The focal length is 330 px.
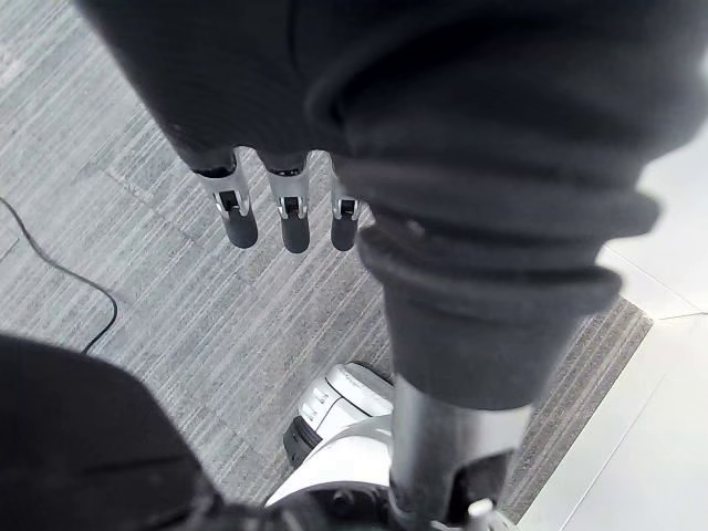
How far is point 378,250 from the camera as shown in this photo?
0.240ft

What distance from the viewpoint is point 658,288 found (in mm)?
624

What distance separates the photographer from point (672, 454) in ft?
1.380

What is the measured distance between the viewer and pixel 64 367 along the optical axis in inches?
2.23

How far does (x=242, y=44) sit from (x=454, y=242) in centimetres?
5.2

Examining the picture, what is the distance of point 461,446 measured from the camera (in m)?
0.091

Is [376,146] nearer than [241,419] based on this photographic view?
Yes

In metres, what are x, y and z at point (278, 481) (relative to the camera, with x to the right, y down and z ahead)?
(-0.148, 0.355, 0.576)

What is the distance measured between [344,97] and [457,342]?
5.7 centimetres

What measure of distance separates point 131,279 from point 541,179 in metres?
0.720

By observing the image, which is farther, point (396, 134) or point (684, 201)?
point (684, 201)

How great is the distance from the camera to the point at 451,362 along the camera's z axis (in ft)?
0.265

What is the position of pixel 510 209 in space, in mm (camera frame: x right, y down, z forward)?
(28, -12, 64)

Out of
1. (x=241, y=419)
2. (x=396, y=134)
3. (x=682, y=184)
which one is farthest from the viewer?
(x=241, y=419)

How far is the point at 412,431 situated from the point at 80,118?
87.3 cm

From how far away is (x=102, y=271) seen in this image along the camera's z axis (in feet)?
2.024

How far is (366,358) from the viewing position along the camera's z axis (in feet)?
1.927

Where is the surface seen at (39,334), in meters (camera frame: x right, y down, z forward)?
(-0.593, 0.108, 0.606)

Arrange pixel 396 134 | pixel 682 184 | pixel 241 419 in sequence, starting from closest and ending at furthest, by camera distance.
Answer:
pixel 396 134 < pixel 682 184 < pixel 241 419

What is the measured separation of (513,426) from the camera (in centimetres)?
9.0

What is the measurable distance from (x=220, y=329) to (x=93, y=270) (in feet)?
0.865

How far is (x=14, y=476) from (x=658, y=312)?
83.3 cm

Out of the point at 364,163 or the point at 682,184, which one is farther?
the point at 682,184
